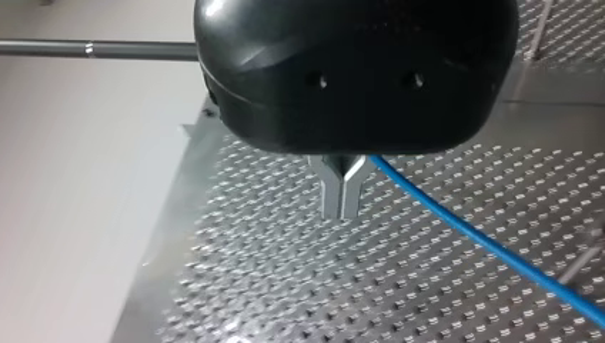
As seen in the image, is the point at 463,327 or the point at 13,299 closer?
the point at 463,327

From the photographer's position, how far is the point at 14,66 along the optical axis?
6.014ft

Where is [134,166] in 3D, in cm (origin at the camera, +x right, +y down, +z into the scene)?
(-57.2, -4.9, 145.2)

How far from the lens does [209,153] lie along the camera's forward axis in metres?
0.533

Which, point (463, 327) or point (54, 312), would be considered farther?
point (54, 312)

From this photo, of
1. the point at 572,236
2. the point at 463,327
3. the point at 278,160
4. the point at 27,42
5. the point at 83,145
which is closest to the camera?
the point at 463,327

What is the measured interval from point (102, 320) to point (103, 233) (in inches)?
10.56

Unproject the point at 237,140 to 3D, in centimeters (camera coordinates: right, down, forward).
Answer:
(-8.5, -5.0, 53.8)

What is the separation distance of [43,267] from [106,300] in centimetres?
24.7

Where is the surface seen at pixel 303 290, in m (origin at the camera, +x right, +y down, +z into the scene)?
(-0.003, 0.107, 0.422)

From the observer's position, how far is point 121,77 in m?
1.688

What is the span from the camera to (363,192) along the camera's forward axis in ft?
1.548

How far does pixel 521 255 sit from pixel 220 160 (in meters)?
0.339

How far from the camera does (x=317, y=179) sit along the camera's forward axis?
48.8cm

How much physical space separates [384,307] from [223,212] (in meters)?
0.203

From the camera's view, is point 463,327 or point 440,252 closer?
point 463,327

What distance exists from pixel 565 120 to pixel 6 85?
201.8cm

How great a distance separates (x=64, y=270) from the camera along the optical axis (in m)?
1.284

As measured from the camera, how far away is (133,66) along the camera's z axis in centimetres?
171.2

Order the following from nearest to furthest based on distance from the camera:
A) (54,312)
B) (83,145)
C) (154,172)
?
(54,312) → (154,172) → (83,145)

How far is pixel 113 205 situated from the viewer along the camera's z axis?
1.383 m

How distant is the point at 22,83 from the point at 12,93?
0.057 meters

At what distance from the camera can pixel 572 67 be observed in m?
0.516
